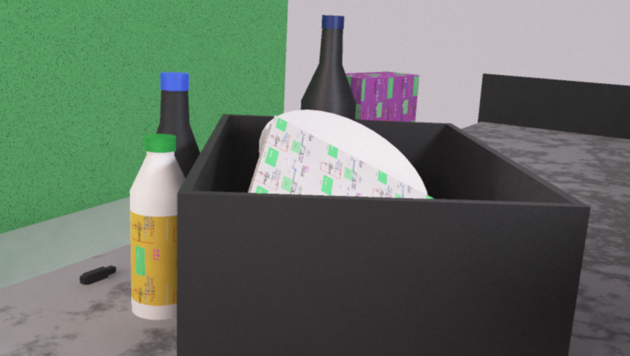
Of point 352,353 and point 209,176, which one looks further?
point 209,176

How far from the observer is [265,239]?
476mm

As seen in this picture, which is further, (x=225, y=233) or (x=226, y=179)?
(x=226, y=179)

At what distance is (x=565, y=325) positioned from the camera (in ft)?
1.658

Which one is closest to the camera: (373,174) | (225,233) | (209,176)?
(225,233)

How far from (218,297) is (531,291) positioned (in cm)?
23.5

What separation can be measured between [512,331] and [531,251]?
66 millimetres

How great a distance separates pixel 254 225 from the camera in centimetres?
47.3

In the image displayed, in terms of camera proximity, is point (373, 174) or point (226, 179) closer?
point (373, 174)

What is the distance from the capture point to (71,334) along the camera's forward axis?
612 millimetres

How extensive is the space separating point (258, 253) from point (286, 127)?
21.6 cm

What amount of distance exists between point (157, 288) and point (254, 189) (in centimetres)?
15.4

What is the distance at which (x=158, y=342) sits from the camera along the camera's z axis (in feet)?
1.985

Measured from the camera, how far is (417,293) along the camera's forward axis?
49.2 cm

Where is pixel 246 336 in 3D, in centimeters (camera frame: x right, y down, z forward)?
(-5.1, 11.8, 49.3)

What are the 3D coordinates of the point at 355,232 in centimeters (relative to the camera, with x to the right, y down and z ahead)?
(2.9, 4.0, 47.8)

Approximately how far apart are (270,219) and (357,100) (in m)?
0.493

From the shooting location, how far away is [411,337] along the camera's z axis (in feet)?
1.642

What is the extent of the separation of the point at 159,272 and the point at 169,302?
0.034 metres

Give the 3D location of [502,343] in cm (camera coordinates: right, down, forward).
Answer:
(14.4, 12.7, 50.6)

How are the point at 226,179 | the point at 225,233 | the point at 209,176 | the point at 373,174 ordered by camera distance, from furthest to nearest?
the point at 226,179
the point at 373,174
the point at 209,176
the point at 225,233

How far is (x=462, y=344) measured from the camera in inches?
19.85

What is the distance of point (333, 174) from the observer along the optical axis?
0.650 meters
